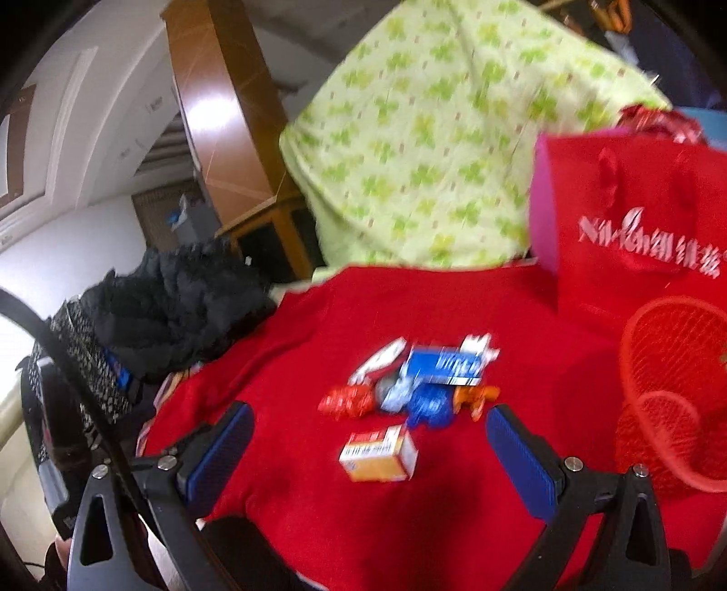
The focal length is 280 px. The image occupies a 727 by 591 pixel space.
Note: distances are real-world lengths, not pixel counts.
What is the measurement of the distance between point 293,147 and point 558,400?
1.290 meters

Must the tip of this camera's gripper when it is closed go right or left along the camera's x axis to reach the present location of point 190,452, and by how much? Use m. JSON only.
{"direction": "left", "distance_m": 0.058}

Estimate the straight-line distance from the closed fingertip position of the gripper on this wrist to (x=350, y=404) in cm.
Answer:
28.9

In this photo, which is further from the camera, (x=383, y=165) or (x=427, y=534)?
(x=383, y=165)

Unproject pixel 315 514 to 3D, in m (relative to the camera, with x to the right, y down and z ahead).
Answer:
(-0.067, 0.256, 0.294)

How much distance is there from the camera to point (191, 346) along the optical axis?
680 mm

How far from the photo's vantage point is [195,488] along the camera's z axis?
0.190 ft

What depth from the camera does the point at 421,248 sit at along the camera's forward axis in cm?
94.0

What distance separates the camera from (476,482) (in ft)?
0.884

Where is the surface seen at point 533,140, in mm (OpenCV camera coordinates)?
(490, -527, 583)

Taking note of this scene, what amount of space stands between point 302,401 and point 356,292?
0.385 meters

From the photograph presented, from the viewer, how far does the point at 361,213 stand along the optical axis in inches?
40.06

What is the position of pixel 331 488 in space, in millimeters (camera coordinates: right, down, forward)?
(-48, 231, 328)

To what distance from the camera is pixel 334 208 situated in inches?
40.94

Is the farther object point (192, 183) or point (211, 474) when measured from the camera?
point (192, 183)

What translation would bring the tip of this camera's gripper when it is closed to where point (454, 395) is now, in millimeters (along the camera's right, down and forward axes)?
(111, 61, 205)

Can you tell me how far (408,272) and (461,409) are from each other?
1.755 feet

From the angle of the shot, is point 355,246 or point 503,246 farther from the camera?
point 355,246

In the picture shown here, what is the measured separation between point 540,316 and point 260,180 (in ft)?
3.648

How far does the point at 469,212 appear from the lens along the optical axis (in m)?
0.916

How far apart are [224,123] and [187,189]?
11.269 feet

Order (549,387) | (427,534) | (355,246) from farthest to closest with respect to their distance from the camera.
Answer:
(355,246)
(549,387)
(427,534)

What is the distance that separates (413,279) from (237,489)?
0.695 metres

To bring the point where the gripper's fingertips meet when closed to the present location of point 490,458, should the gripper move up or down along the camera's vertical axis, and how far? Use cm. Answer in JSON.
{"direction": "down", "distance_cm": 13.6}

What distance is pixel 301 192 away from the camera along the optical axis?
1191mm

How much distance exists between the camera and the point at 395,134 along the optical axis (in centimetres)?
92.9

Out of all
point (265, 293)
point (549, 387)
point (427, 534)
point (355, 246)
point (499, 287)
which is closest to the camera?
point (427, 534)
